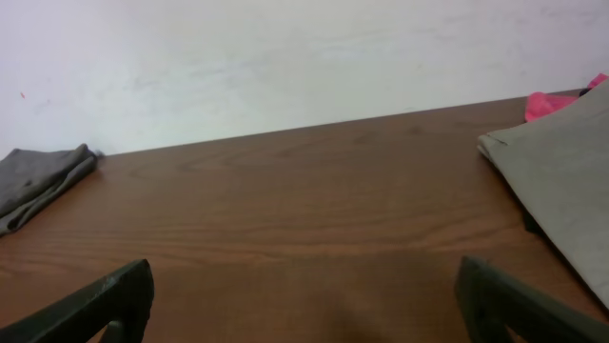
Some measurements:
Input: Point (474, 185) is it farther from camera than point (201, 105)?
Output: no
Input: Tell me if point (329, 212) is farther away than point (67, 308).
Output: yes
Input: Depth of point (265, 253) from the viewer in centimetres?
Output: Close to 34.3cm.
